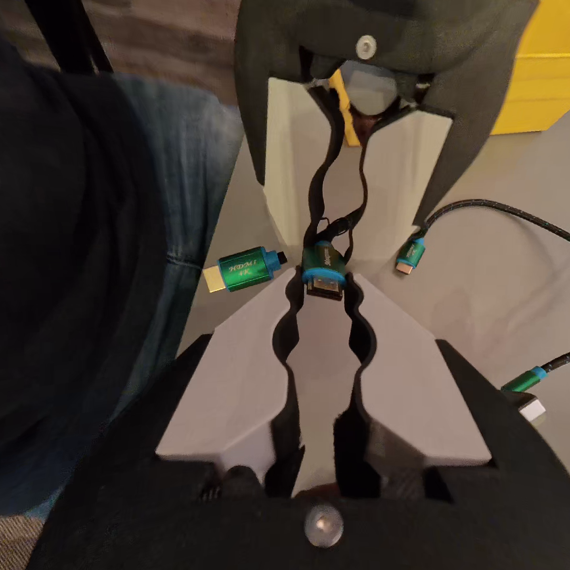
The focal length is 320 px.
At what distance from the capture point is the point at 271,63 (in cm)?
12.0

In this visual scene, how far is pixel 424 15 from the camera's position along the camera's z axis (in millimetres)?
95

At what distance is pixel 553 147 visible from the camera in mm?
375

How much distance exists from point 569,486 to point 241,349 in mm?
78

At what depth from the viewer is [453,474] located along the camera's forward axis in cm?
5.4

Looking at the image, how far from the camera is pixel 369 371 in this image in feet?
0.259

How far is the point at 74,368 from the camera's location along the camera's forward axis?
0.257 meters

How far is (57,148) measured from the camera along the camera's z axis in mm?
250

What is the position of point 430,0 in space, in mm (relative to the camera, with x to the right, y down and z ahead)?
(43, -80, 93)

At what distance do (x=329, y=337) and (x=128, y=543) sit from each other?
24.1cm

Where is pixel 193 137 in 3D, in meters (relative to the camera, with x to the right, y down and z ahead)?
(-0.093, -0.156, 0.375)

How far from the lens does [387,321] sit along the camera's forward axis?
97mm

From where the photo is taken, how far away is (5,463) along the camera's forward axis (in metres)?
0.255

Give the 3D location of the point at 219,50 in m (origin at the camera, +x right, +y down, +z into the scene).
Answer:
(-0.248, -0.955, 1.448)
